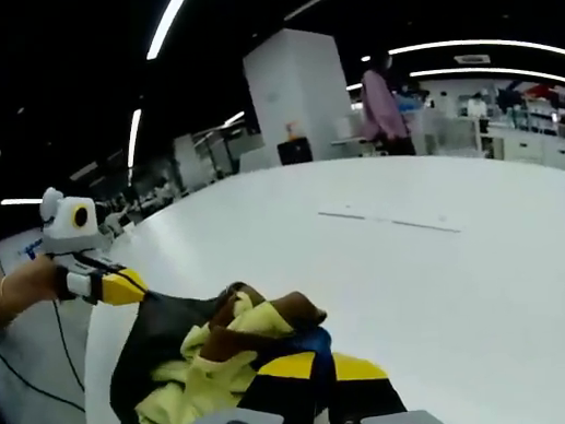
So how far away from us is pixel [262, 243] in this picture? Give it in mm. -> 437 mm from the camera.
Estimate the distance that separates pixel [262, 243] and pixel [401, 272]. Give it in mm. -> Around 267 mm.
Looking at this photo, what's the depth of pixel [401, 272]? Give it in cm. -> 23 cm from the camera.
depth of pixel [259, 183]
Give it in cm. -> Looks like 108 cm.
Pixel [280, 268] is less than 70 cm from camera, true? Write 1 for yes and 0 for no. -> 1
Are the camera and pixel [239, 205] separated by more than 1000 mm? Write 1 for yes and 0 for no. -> 0
